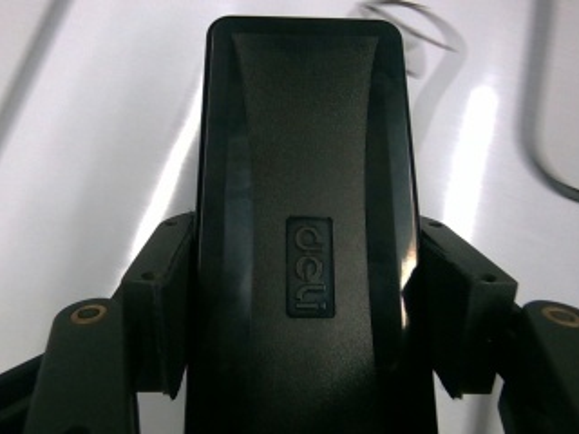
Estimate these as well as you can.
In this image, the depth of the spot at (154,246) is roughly 7.5 centimeters.
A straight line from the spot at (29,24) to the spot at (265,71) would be 11.0 centimeters long.
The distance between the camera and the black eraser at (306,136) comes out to 8.3 centimeters.
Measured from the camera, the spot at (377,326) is 7.6 centimeters away.
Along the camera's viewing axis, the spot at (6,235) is 11.5 centimeters out.
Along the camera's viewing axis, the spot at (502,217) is 11.8 centimeters out.
